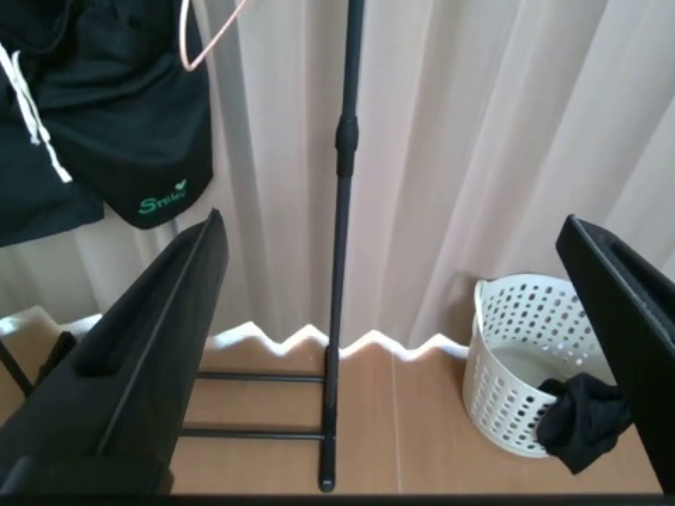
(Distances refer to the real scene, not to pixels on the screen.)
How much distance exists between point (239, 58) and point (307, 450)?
883 millimetres

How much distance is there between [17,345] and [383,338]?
1.033 metres

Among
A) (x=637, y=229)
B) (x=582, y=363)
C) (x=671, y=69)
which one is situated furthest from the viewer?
(x=582, y=363)

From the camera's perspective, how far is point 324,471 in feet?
3.473

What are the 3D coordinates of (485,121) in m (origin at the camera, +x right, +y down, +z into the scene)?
(0.273, -0.241, 0.826)

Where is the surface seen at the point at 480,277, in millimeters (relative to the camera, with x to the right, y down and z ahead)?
(365, 63, 1150)

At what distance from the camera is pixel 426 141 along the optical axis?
3.002 feet

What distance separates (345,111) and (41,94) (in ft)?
1.275

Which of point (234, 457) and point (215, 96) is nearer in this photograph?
point (215, 96)

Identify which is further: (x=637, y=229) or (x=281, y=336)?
(x=281, y=336)

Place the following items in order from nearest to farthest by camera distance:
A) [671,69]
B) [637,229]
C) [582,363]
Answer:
[671,69] → [637,229] → [582,363]

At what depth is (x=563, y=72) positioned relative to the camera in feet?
2.507

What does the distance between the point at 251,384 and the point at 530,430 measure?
710 mm

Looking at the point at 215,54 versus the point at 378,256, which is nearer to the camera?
the point at 215,54

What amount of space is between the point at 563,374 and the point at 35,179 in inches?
50.98

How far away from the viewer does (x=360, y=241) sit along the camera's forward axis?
1.051m

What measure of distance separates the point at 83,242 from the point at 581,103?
3.493 feet

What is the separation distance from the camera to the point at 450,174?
36.27 inches

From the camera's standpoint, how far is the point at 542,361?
128.4 cm

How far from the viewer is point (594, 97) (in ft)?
2.591

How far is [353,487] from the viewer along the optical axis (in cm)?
106.4

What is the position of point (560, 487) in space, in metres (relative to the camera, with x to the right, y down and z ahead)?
(0.548, 0.575, 1.087)

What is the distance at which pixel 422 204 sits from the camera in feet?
3.313
